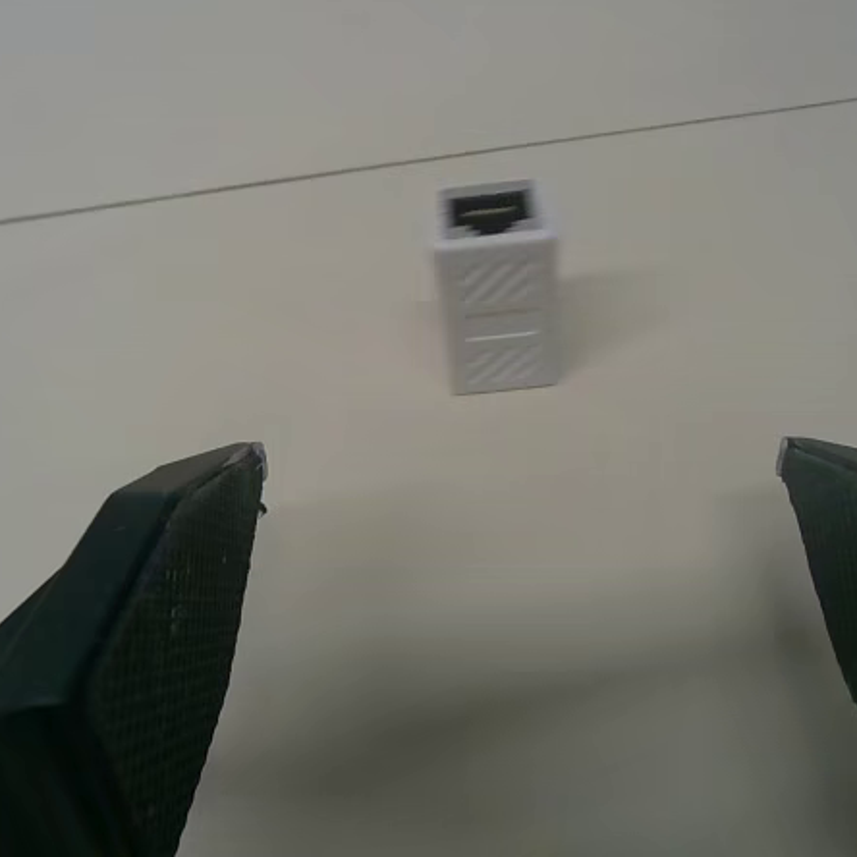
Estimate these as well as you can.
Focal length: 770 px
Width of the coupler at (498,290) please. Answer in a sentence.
I'd say 2cm.
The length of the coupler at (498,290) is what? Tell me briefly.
4cm or so.
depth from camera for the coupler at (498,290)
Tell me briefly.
13cm, roughly.
